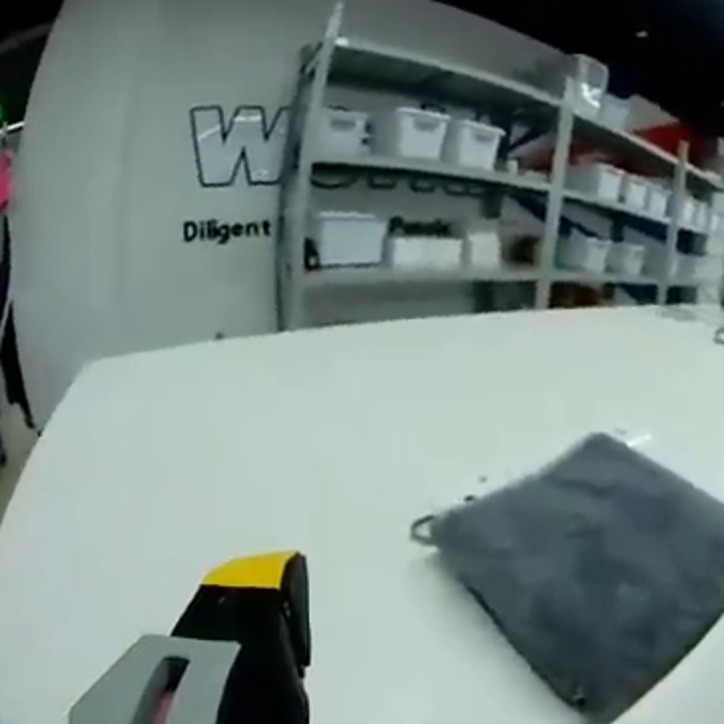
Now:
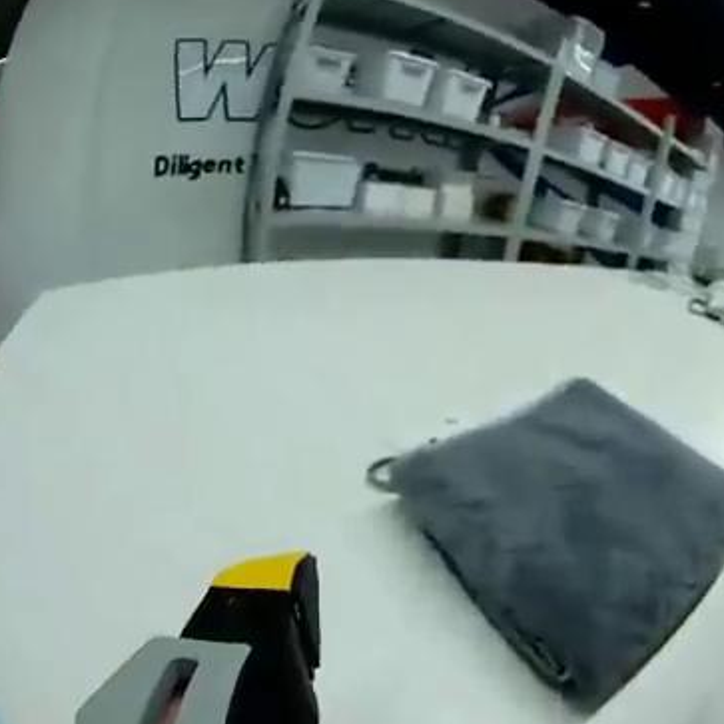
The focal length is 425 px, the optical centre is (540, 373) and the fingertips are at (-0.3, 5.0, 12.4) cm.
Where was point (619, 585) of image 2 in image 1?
[624, 615]
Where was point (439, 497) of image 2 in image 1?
[473, 548]
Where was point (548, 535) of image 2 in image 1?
[563, 576]
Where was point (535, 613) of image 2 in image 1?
[551, 643]
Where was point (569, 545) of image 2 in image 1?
[581, 584]
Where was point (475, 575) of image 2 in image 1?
[504, 613]
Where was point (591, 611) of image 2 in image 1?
[598, 639]
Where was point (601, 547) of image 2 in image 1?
[610, 584]
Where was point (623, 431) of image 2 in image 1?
[631, 477]
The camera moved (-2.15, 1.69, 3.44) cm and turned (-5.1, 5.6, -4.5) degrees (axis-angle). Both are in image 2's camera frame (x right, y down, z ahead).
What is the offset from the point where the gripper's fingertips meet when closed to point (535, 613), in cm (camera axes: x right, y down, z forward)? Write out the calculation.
Same point in image 1: (551, 643)
Lens distortion: noticeable, but triangulation still works here
Corrected for the turn = (551, 643) rotated by (5.1, -5.6, 4.5) degrees = (491, 592)
Shift in x = 491 − 535 = -44 px
Pixels from centre = 491 − 540 = -49 px
Depth = (focal length × move right − pixels from centre × move ahead) ÷ shift = (425 × (-2.15) − (-49) × 3.44) ÷ (-44) = (-913.75 − (-168.56)) ÷ (-44) = -745.19 ÷ (-44) = 16.9 cm
Right of the camera ≈ -0.2 cm
Down from the camera ≈ 10.8 cm
From the fingertips = (right, down, depth) − fingertips = (-0.2, 10.8, 16.9) − (-0.3, 5.0, 12.4) = (0.1, 5.8, 4.5) cm
Between the fingers? no
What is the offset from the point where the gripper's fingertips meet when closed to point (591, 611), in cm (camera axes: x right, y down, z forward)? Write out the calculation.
Same point in image 1: (598, 639)
Lens distortion: noticeable, but triangulation still works here
Corrected for the turn = (598, 639) rotated by (5.1, -5.6, 4.5) degrees = (536, 590)
Shift in x = 536 − 591 = -55 px
Pixels from centre = 536 − 540 = -4 px
Depth = (focal length × move right − pixels from centre × move ahead) ÷ shift = (425 × (-2.15) − (-4) × 3.44) ÷ (-55) = (-913.75 − (-13.76)) ÷ (-55) = -899.99 ÷ (-55) = 16.4 cm
Right of the camera ≈ 2.2 cm
Down from the camera ≈ 10.4 cm
From the fingertips = (right, down, depth) − fingertips = (2.2, 10.4, 16.4) − (-0.3, 5.0, 12.4) = (2.5, 5.4, 4.0) cm
Between the fingers? no
